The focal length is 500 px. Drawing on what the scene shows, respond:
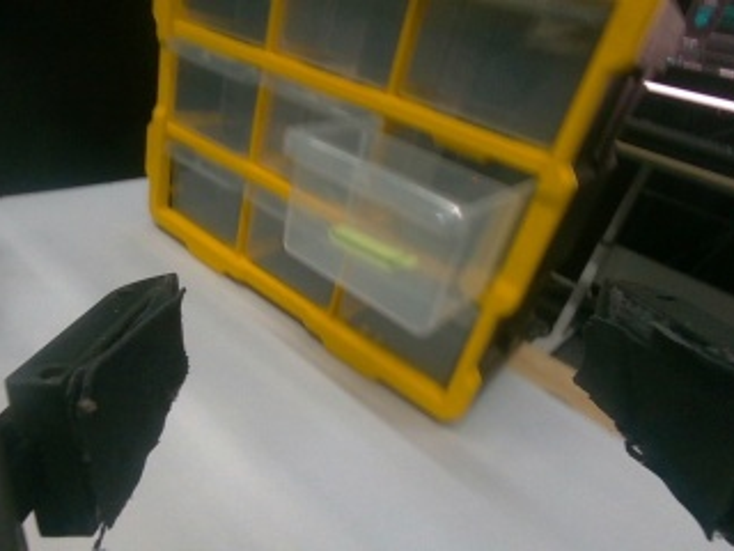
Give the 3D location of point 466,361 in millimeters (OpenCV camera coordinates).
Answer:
(70, 61, 359)

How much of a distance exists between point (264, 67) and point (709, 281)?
1560 millimetres

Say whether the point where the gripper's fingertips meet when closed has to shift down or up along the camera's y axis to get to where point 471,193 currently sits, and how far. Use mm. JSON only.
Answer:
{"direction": "up", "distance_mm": 59}

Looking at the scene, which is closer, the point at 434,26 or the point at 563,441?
the point at 434,26

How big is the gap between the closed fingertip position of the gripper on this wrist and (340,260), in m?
0.19

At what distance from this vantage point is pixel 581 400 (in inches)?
18.74

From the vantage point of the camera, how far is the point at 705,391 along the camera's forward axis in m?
0.07

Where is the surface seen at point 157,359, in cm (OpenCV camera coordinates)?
(-3.4, 1.3, 7.8)

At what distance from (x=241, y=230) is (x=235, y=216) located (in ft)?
0.06

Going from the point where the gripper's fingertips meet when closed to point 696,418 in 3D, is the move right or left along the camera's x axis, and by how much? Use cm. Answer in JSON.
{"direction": "right", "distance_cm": 4.5}

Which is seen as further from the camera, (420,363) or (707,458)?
(420,363)

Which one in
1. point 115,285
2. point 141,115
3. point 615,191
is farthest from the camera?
point 615,191

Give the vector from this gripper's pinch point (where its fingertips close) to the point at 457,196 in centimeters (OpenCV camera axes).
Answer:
(5.8, -5.8, 21.9)

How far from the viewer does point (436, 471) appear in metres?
0.35

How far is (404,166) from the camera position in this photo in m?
0.35

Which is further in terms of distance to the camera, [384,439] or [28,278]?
[28,278]

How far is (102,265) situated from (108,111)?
230 mm

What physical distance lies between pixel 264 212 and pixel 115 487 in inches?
15.53

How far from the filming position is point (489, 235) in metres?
0.28

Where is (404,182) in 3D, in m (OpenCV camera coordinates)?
(0.018, -0.046, 0.247)

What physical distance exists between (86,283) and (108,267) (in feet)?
0.11

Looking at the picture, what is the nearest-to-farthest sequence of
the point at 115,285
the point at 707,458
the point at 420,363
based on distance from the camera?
the point at 707,458 → the point at 420,363 → the point at 115,285

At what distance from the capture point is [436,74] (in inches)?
12.96

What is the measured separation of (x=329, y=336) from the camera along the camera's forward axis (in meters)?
0.43

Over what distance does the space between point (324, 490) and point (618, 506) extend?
0.22 m

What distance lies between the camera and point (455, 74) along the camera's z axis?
323mm

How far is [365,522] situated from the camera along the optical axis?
0.30m
